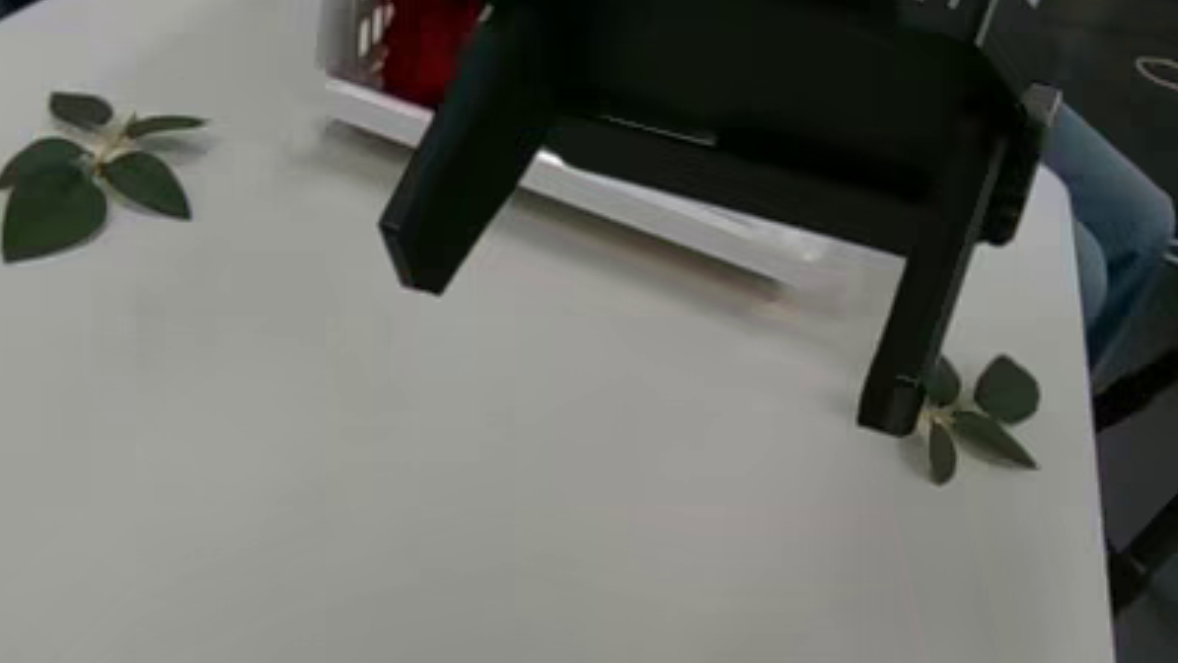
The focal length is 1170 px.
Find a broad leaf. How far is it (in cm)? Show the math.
Position in the image: (42, 214)
Edge pixels: (3, 222), (104, 199)
Size in the image = √((104 - 3)² + (222 - 199)²) = 104 px
Physical size ≈ 5.1 cm
Depth = focal length · physical size / size in the image = 1170 · 5.1 / 104 = 57.4 cm
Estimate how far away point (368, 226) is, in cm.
66.9
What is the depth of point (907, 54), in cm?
22.1
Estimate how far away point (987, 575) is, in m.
0.614
